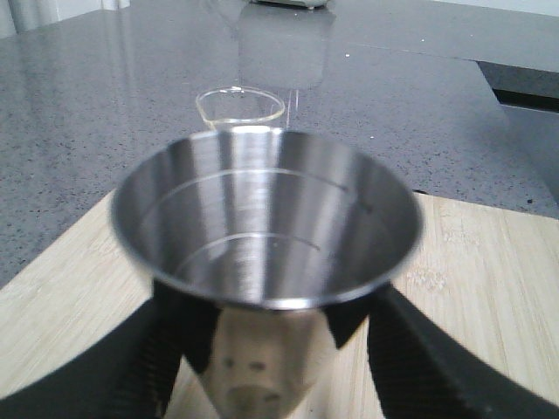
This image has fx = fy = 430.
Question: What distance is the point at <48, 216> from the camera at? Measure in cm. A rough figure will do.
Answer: About 26 centimeters

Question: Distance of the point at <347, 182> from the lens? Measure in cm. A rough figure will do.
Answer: About 11 centimeters

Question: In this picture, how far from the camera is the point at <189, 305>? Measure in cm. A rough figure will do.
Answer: About 7 centimeters

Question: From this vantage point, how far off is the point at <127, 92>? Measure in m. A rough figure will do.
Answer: About 0.44 meters

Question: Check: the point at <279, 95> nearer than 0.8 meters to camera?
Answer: Yes

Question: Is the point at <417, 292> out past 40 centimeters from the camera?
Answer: No

